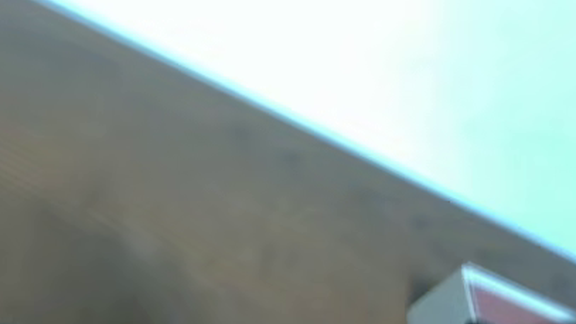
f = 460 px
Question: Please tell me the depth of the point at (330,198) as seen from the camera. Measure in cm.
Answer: 61.1 cm.

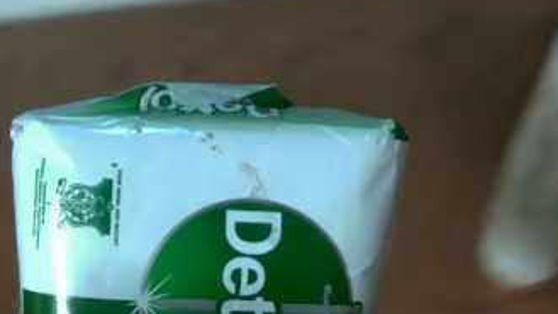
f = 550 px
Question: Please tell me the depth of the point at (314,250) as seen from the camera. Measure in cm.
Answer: 7.2 cm.

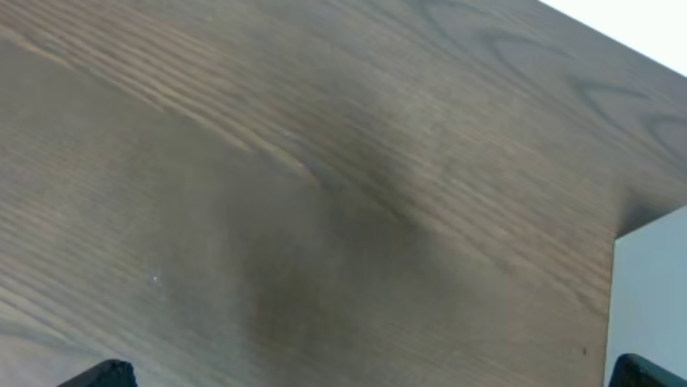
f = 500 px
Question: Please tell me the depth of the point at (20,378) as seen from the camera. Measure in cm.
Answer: 30.6 cm.

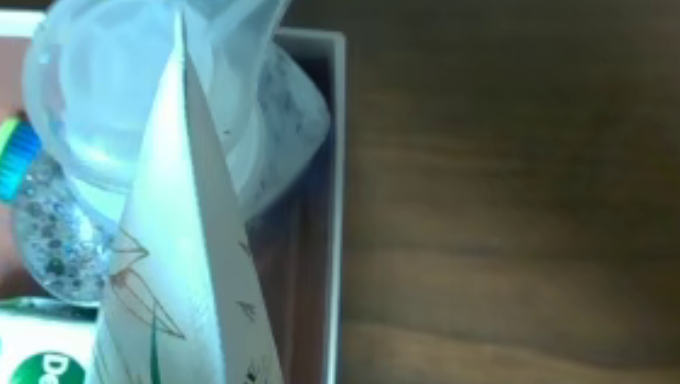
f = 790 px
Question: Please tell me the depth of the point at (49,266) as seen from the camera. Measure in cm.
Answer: 17.3 cm.

